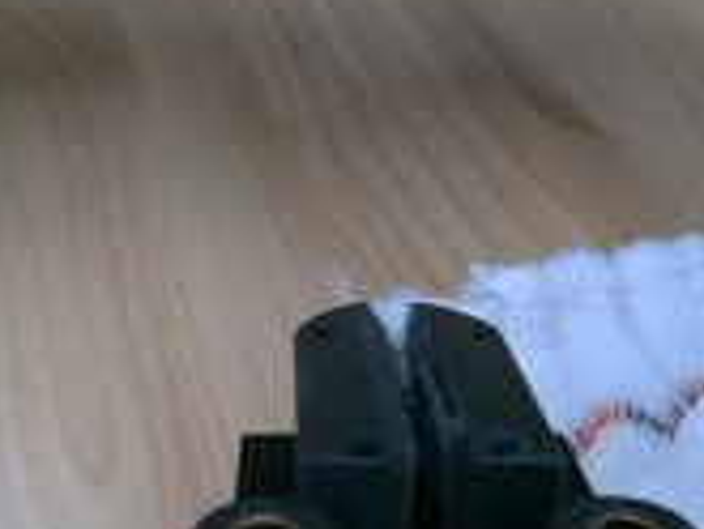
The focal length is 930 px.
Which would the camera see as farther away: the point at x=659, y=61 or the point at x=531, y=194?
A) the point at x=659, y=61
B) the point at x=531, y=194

A

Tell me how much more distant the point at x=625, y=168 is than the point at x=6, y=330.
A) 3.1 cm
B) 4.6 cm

B

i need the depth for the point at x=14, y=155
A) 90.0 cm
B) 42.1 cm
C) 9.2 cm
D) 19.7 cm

D

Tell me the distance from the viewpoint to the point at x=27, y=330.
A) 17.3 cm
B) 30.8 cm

A

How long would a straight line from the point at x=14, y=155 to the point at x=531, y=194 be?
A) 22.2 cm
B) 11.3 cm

B

